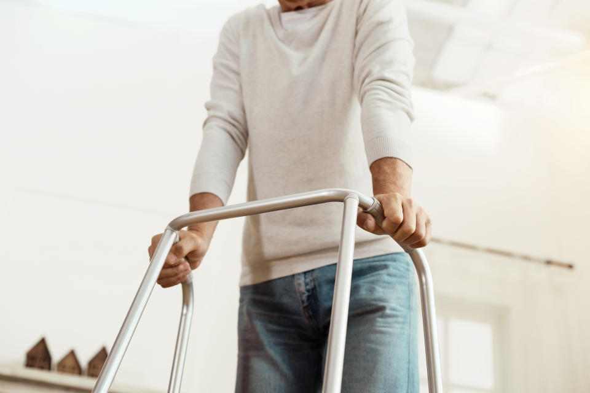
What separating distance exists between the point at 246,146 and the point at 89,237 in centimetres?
160

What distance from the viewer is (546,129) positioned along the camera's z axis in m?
3.35

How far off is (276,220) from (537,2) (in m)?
2.95

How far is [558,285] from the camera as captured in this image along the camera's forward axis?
298cm

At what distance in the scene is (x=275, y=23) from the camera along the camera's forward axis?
1200mm

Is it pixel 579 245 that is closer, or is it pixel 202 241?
pixel 202 241

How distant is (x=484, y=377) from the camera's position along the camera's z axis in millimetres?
2750

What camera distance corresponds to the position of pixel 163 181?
8.82ft

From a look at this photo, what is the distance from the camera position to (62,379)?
83.0 inches

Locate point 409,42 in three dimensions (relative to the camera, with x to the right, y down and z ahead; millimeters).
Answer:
(210, -284, 1038)

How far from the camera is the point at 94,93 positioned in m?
2.86

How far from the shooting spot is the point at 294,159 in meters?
1.01

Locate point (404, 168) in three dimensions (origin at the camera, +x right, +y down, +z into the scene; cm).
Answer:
(16, -4, 84)

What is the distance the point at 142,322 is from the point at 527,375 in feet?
6.02

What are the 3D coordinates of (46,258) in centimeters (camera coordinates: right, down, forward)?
(-109, 27, 246)

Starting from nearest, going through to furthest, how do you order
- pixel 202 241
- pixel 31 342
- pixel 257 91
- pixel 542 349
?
pixel 202 241
pixel 257 91
pixel 31 342
pixel 542 349

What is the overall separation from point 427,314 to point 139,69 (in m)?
2.56

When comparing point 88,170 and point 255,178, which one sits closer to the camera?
point 255,178

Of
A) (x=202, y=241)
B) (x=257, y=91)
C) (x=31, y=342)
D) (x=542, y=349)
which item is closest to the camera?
(x=202, y=241)

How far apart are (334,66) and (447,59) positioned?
8.86 feet

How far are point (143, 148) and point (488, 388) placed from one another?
2049 millimetres

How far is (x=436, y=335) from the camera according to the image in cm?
74
